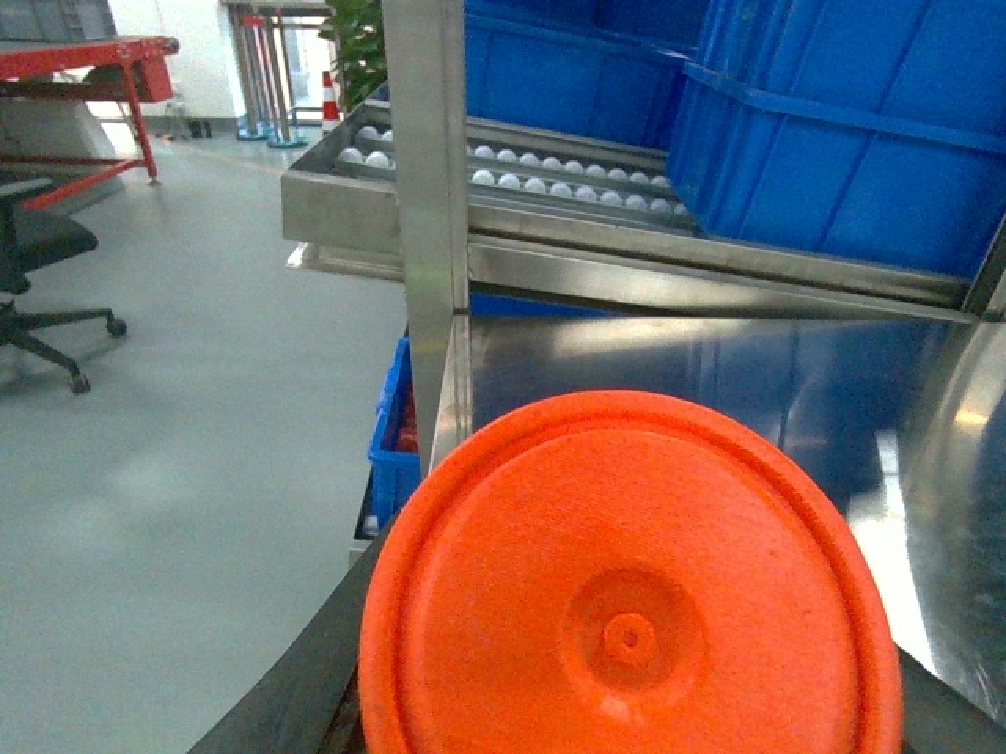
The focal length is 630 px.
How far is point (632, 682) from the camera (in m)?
0.063
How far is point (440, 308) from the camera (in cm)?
66.4
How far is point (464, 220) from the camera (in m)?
0.619
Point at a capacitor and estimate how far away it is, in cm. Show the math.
Pixel: (629, 583)
Opposite edges: (374, 572), (868, 572)
Size in the image = 868 - 374 = 494 px
Actual size ≈ 5.0 cm
Depth = focal length · actual size / size in the image = 630 · 5.0 / 494 = 6.4 cm
